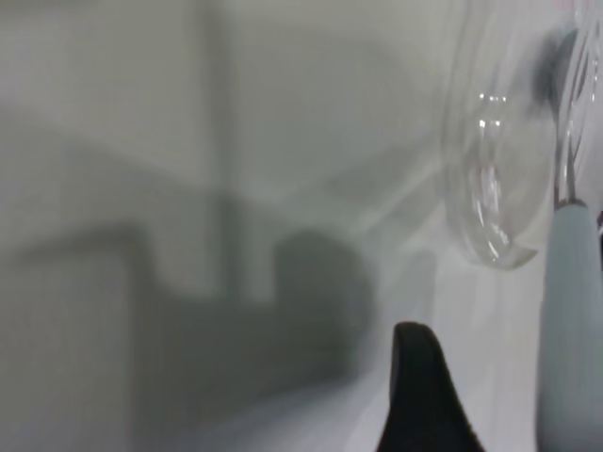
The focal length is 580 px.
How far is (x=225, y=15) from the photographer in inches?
3.56

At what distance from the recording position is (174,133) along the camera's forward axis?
3.47 inches

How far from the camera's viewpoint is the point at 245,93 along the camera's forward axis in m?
0.096

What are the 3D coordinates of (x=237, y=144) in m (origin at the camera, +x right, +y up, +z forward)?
(-0.012, 0.015, 0.097)

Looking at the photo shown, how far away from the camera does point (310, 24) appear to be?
0.104 m

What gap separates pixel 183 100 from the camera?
0.088 metres

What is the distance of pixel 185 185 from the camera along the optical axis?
0.301ft

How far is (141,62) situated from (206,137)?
0.051 feet

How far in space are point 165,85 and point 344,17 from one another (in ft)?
0.136

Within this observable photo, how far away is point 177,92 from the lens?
8.7 centimetres

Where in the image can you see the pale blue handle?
[570, 330]

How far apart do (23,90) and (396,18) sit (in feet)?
0.255

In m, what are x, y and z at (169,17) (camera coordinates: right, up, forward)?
(-0.020, 0.031, 0.083)

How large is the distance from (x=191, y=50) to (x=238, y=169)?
2.1cm

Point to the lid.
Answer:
[499,198]

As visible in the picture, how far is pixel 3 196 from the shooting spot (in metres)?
0.073
